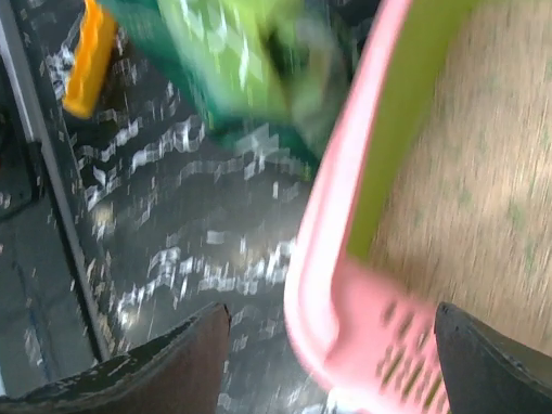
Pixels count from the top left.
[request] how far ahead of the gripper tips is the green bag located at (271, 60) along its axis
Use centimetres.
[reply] Approx. 13 centimetres
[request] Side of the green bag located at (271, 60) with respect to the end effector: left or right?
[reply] Left
